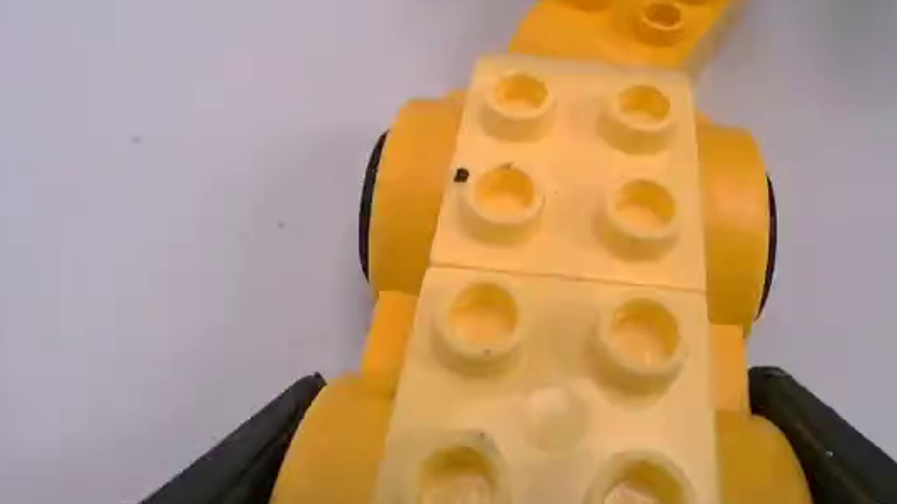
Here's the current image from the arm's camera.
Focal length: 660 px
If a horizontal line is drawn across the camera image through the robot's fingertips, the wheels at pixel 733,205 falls above it.
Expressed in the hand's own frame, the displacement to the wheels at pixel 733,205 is 2.6 cm right, 2.9 cm up and 0.7 cm forward.
